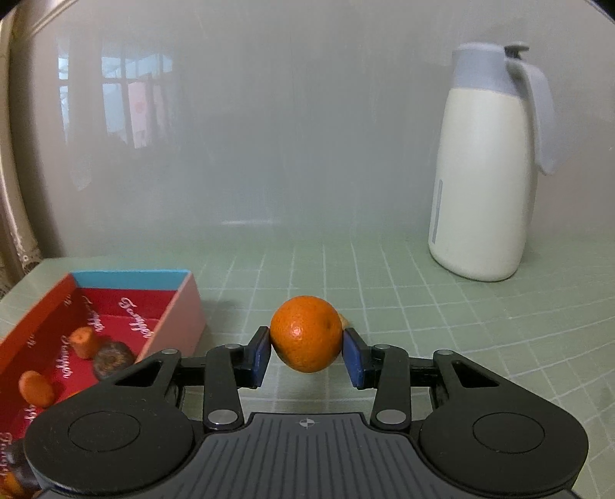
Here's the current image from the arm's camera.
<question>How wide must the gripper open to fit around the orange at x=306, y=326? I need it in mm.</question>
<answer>roughly 33 millimeters</answer>
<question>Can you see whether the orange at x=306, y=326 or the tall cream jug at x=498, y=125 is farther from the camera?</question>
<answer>the tall cream jug</answer>
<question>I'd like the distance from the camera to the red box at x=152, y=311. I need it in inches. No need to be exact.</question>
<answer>roughly 10 inches</answer>
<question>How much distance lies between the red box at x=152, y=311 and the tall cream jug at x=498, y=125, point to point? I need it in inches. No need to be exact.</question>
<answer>roughly 15 inches</answer>
